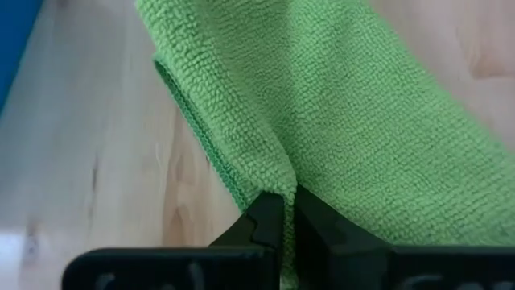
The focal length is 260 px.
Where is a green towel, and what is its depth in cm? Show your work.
Location: (315, 108)
Edge pixels: (223, 181), (421, 66)
Size in pixels = sqrt((421 - 223)^2 + (181 - 66)^2) = 229 px
True size ≈ 10.1 cm
Depth = focal length * true size / size in pixels = 260 * 10.1 / 229 = 11.5 cm
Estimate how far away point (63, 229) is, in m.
0.113
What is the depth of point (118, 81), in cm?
13.1
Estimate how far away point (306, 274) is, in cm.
7.4
